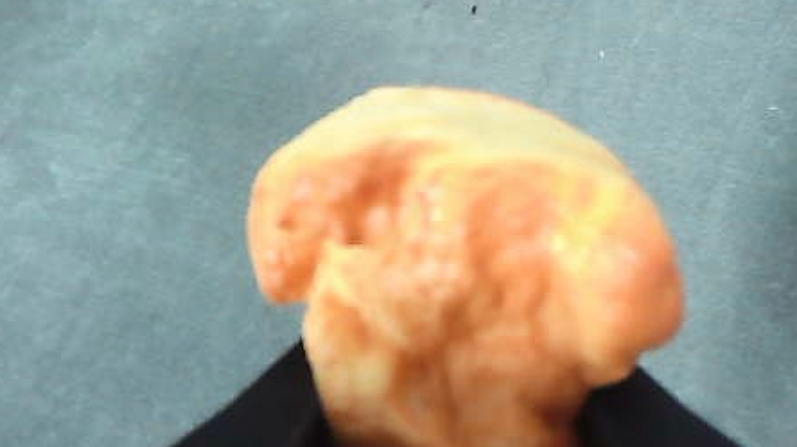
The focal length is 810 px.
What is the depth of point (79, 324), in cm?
37.6
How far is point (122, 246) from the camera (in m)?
0.386
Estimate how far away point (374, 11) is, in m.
0.393
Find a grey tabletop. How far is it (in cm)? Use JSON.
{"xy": [794, 139], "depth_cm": 30.8}
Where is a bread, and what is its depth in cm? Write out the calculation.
Location: (462, 282)
Edges: (252, 201), (599, 386)
Apparent span = √((599 - 252)² + (386 - 201)²) = 393 px
Real span ≈ 4.1 cm
Distance = focal length × real span / apparent span = 810 × 4.1 / 393 = 8.5 cm
